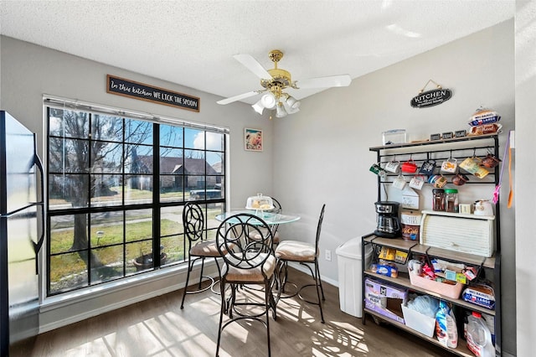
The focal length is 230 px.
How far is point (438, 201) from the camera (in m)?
1.959
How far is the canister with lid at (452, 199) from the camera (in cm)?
190.7
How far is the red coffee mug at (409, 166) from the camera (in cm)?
213.5
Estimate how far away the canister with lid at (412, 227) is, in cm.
206.6
